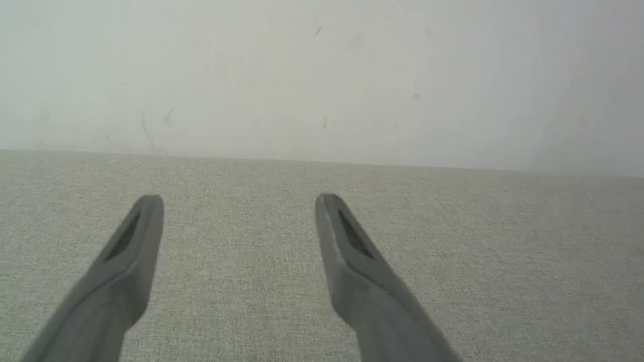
Which is further off, pixel [613, 303] or pixel [427, 49]?
Answer:
pixel [427, 49]
What distance is pixel [292, 212] from the camera at?
Answer:
33.8 cm
Does pixel [577, 196] or pixel [629, 310] sit farther from the camera?
Answer:
pixel [577, 196]
Would you say pixel [42, 127] is behind pixel [302, 297], depth-wise, from the camera's view? True or false?
Answer:
true
Can you measure pixel [427, 49] to pixel [42, 127]?
Answer:
55.6 cm
